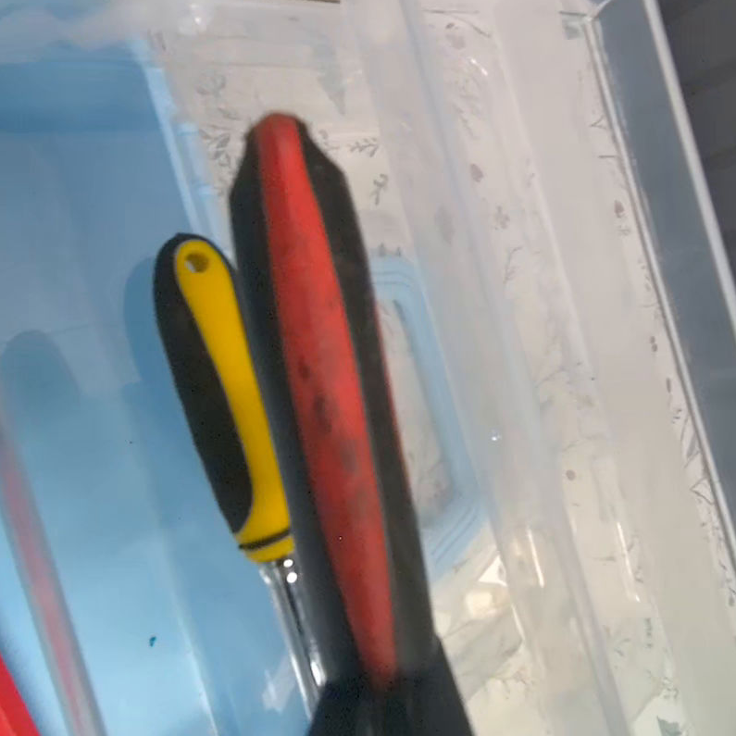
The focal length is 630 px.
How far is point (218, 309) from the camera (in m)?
0.129
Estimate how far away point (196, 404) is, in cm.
13.1
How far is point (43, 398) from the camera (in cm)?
18.5
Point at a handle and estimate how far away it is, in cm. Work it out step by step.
Location: (195, 284)
Endpoints: (179, 235), (259, 562)
Span in the image = √((259 − 179)² + (562 − 235)²) = 337 px
True span ≈ 6.7 cm
Distance = focal length × true span / span in the image = 630 × 6.7 / 337 = 12.5 cm
